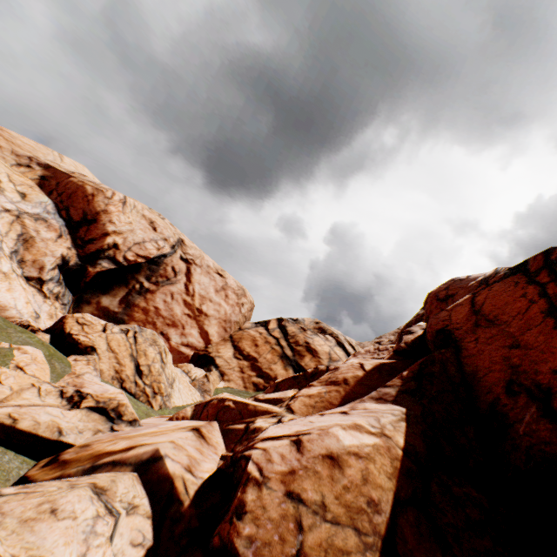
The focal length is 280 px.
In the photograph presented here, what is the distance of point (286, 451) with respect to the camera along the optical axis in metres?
6.95

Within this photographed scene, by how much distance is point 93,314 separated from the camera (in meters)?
28.6

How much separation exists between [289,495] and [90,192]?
31669mm

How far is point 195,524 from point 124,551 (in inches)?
59.5

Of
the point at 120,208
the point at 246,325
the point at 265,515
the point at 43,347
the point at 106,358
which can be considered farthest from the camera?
the point at 246,325

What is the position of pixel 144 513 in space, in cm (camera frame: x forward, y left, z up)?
(702, 337, -591)

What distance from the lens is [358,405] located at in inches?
420

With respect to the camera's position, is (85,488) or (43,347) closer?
(85,488)

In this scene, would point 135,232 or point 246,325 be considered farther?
point 246,325

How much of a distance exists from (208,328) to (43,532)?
31.2m

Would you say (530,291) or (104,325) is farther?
(104,325)

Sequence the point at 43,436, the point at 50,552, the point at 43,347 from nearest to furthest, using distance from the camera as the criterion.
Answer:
1. the point at 50,552
2. the point at 43,436
3. the point at 43,347

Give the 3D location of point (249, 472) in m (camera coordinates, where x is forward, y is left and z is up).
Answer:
(6.45, 0.68, -4.48)

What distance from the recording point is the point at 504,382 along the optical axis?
10383 millimetres

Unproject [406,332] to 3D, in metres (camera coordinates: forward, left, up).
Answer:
(20.14, -9.22, -3.87)

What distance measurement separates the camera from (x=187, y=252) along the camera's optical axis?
36.8 meters

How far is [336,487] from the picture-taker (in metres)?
6.29

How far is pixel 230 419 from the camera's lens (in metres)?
13.3

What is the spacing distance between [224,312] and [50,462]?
2907 centimetres

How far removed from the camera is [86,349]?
1741 centimetres

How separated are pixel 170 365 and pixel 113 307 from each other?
1172cm

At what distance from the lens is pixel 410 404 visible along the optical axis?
10297 millimetres

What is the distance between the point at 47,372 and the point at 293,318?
3719 cm
